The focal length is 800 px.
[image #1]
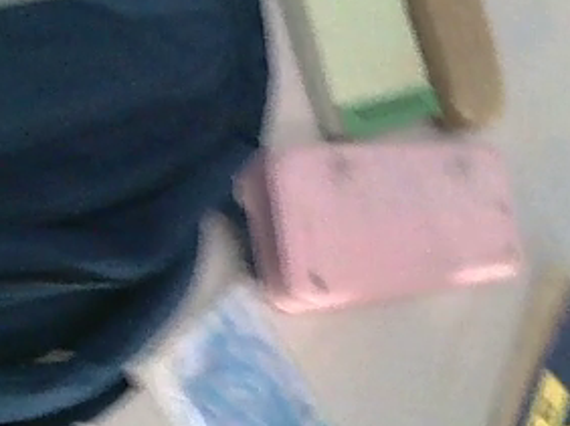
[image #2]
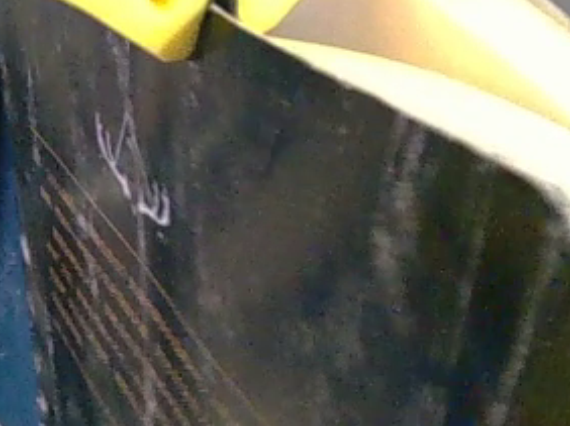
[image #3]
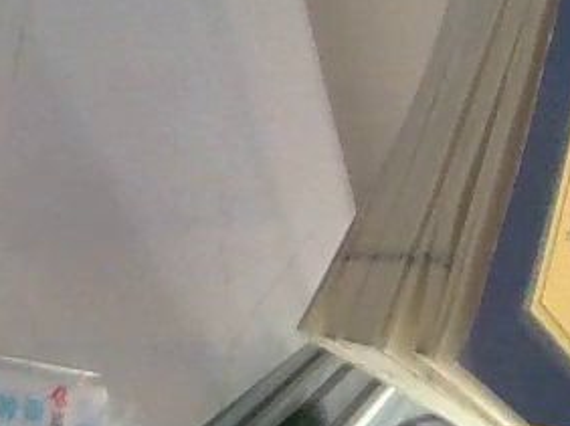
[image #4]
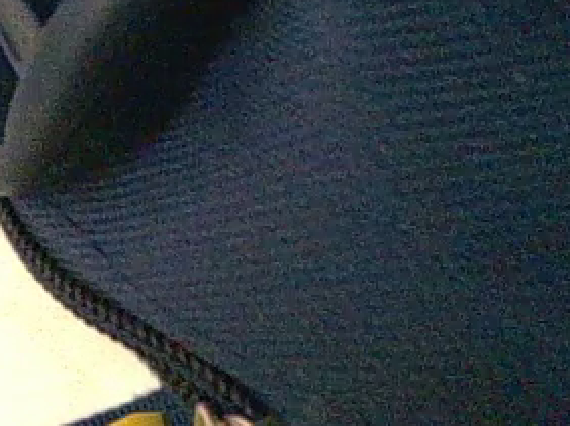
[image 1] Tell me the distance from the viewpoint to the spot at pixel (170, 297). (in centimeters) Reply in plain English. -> 32.2 centimeters or so.
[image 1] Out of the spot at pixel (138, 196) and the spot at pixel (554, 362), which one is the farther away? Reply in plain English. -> The spot at pixel (554, 362) is the more distant one.
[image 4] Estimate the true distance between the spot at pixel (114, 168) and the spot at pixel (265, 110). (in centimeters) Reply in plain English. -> roughly 1.6 centimeters
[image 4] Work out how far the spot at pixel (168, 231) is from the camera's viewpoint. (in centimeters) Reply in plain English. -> About 6.6 centimeters from the camera.
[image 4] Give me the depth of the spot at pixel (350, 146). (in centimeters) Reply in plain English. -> The spot at pixel (350, 146) sits about 5.7 centimeters away.
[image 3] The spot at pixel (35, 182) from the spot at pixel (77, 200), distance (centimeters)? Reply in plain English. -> They're about 2.9 centimeters apart.
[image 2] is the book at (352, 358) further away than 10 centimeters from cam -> no
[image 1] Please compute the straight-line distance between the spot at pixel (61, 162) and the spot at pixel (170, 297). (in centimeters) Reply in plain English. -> 7.0 centimeters or so.
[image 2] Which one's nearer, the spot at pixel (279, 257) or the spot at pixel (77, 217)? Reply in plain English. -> The spot at pixel (279, 257) is nearer the lens.
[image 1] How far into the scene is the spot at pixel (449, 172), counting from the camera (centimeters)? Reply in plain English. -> That's 50.8 centimeters.
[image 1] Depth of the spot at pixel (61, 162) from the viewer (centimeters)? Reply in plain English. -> I'd say 30.2 centimeters.
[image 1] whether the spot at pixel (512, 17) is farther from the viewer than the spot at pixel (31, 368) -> yes
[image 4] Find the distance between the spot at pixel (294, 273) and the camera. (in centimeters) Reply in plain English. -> Looks like 6.1 centimeters.
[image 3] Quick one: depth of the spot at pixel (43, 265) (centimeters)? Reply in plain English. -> Maybe 37.5 centimeters.
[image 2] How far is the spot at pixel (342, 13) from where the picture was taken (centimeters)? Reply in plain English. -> 8.4 centimeters or so.
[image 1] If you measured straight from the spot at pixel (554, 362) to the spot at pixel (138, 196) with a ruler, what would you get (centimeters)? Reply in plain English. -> I'd say 36.0 centimeters.
